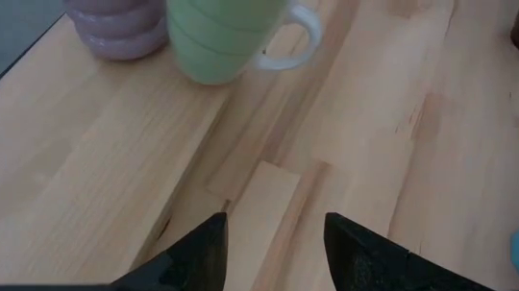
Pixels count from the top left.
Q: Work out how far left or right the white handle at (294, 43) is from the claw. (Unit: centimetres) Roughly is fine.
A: right: 4 centimetres
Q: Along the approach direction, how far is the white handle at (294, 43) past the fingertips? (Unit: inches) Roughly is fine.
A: approximately 12 inches
